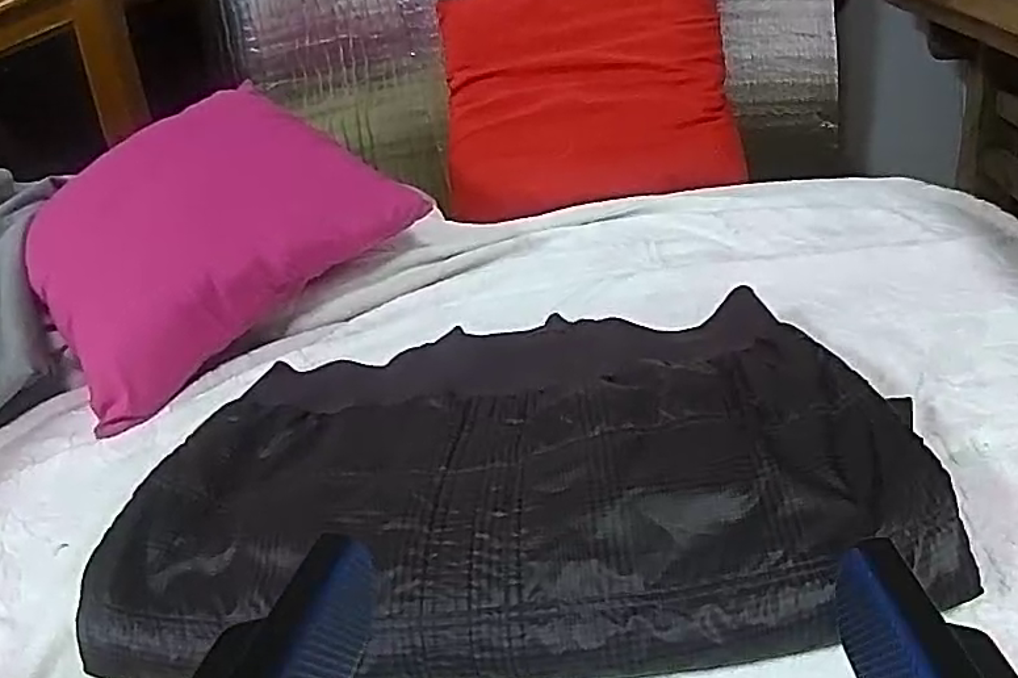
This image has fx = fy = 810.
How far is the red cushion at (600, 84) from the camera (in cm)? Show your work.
Physical size ≈ 40.0 cm
Edges: (449, 108), (723, 66)
Apparent size = √((723 - 449)² + (108 - 66)²) = 277 px
Depth = focal length · physical size / apparent size = 810 · 40.0 / 277 = 117.0 cm
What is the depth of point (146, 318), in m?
0.709
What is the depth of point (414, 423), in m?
0.534
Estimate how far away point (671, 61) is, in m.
1.090
